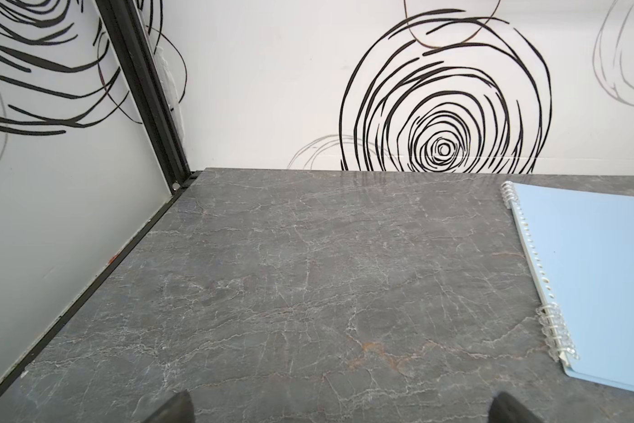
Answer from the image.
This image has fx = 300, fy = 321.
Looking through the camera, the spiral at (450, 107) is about 17.8 in away.
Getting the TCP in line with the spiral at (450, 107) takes 6.3 in right and 1.3 in up.
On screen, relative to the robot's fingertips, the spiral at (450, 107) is higher.
